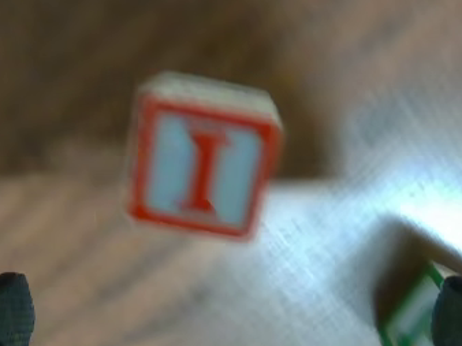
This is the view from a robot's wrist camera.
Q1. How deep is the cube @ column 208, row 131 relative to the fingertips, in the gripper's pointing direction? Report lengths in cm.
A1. 1.4 centimetres along the approach axis.

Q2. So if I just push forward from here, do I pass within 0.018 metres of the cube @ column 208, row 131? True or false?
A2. false

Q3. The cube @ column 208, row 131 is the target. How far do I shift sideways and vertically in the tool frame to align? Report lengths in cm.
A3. Shift 0.3 centimetres to the left and 3.2 centimetres up.

